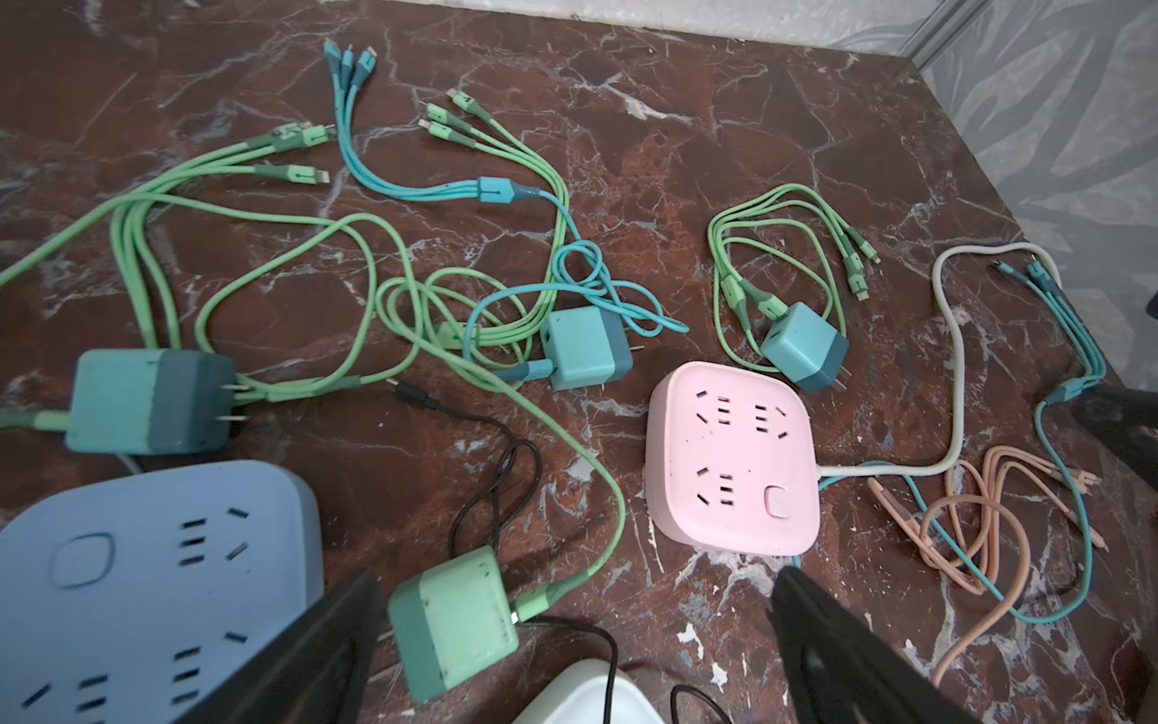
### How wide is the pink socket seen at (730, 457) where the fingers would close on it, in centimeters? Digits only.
10.4

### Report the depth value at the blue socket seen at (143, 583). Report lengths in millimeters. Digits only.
149

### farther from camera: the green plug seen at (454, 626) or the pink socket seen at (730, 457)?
pink socket

